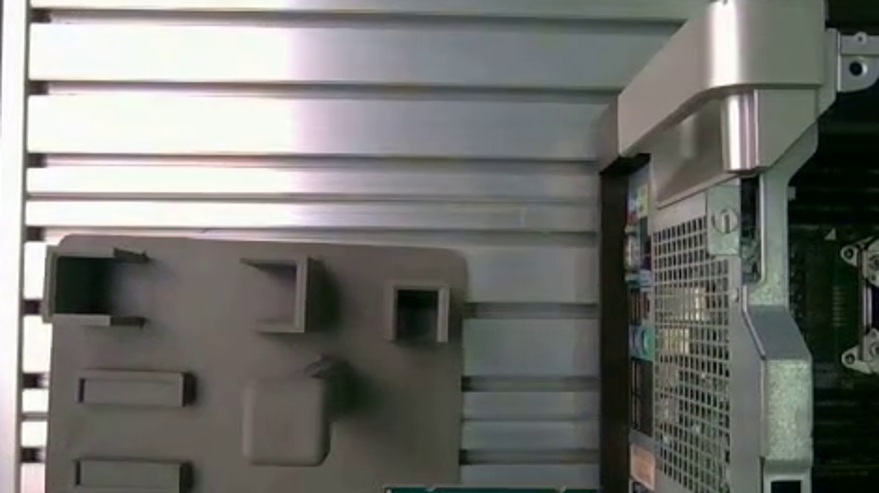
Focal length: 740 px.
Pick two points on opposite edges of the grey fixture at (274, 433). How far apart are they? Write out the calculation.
True size ≈ 21.7 cm
Edge pixels: (49, 431), (458, 436)
Size in the image = √((458 - 49)² + (436 - 431)²) = 409 px
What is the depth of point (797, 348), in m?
0.239
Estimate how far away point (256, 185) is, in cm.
40.3
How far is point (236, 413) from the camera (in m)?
0.392
